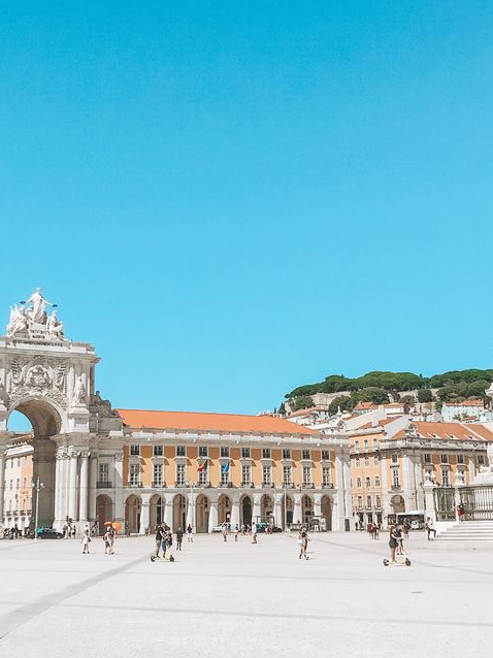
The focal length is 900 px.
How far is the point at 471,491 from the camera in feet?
149

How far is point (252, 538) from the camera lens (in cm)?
7074

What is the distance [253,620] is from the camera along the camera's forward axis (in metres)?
15.4

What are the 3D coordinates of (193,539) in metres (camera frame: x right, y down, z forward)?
(-4.34, 17.04, 73.15)

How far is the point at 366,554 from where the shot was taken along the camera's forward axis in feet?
133

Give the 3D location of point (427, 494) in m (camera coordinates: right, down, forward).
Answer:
(9.59, 8.78, 48.67)

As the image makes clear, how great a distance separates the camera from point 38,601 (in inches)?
741

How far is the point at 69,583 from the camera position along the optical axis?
2435cm

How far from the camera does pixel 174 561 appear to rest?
1483 inches

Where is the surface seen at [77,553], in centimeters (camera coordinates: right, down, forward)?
(-897, 1189, 4769)

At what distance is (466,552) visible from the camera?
37246 mm

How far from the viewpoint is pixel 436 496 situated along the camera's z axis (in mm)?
47205
